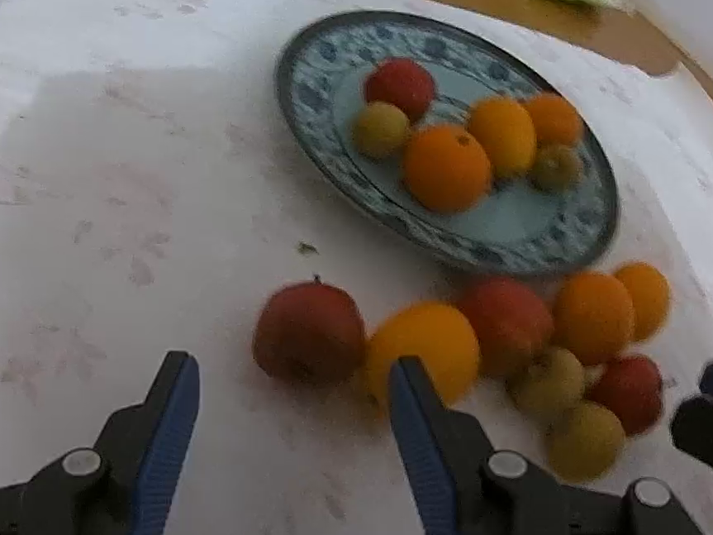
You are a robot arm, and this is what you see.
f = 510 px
Prompt: For a robot that picked up the dark red apple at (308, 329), which way would it carry it to reach the blue-patterned plate at (519, 232), left or right in the frame?
[1] left
[2] right
Response: [2]

Prompt: Based on the photo, is the dark red apple too wide to grip with fingers that open to 70 mm?
[1] No
[2] Yes
Response: [1]

Prompt: would the dark red apple travel farther from the camera or closer to it on its way to the blue-patterned plate at (519, 232)?
[1] closer
[2] farther
Response: [2]

Prompt: I need the image direction: is the blue-patterned plate at (519, 232) up or down from the dark red apple in this shot?
[1] up
[2] down
Response: [1]

